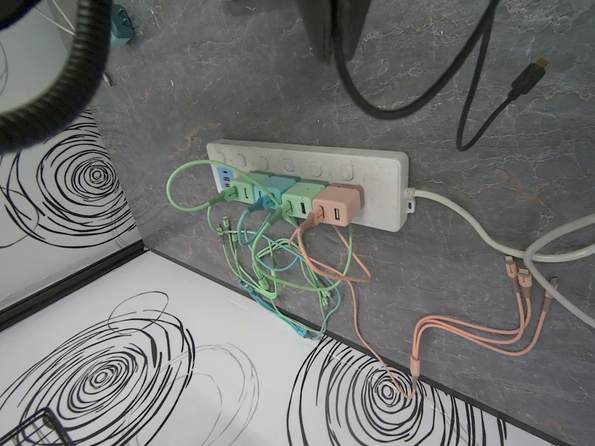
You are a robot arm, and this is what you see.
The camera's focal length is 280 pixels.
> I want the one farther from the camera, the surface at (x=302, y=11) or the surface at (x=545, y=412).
the surface at (x=545, y=412)
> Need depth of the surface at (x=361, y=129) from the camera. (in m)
0.307 meters
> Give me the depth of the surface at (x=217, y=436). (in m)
0.455 meters
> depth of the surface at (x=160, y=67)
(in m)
0.476 meters
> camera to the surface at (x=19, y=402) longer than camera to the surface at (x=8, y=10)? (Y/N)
Y
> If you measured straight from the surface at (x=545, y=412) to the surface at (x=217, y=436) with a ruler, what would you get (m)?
0.445 meters
